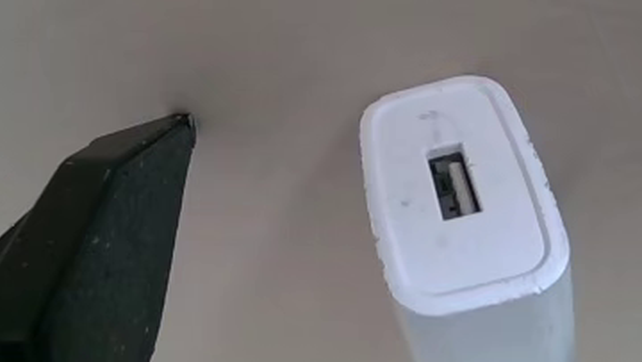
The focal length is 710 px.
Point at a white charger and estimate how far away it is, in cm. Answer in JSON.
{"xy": [471, 255], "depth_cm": 8.6}
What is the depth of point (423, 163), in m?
0.10
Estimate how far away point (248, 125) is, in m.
0.11
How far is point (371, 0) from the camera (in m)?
0.10
